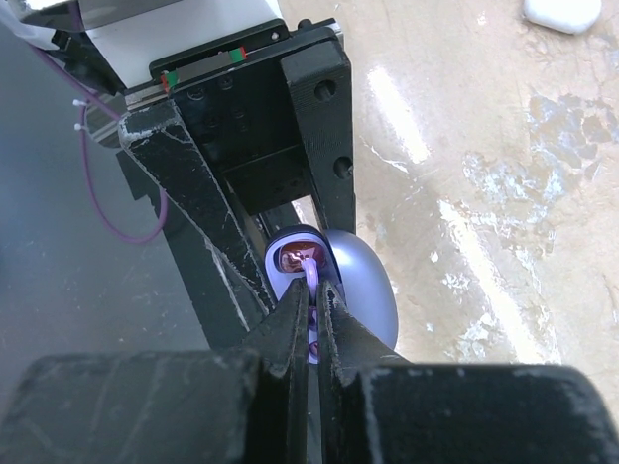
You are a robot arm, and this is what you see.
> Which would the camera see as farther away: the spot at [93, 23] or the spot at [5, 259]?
the spot at [5, 259]
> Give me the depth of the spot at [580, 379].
about 0.032 m
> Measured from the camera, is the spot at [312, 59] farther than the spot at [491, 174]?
no
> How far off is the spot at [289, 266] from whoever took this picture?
about 0.154 m
